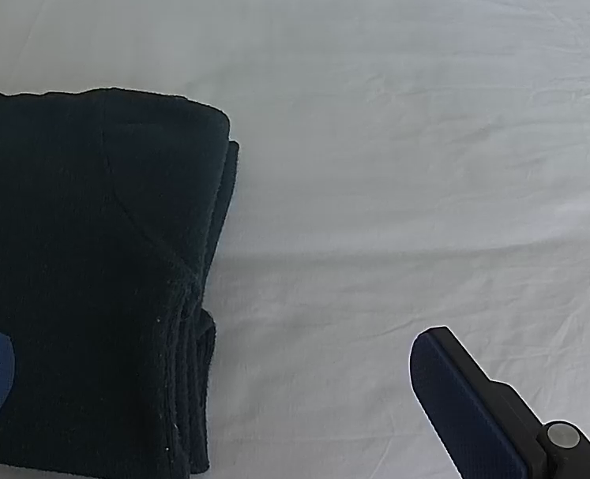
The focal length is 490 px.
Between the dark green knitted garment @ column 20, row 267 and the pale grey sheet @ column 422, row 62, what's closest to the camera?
The dark green knitted garment is in front.
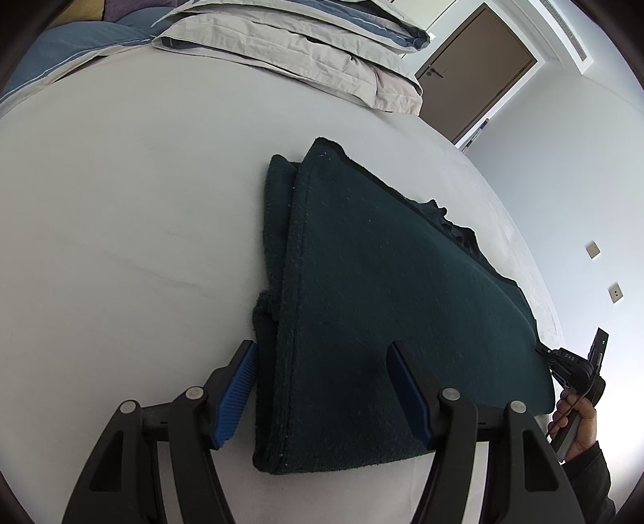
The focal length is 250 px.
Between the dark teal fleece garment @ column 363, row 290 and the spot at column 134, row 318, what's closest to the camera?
The spot at column 134, row 318 is in front.
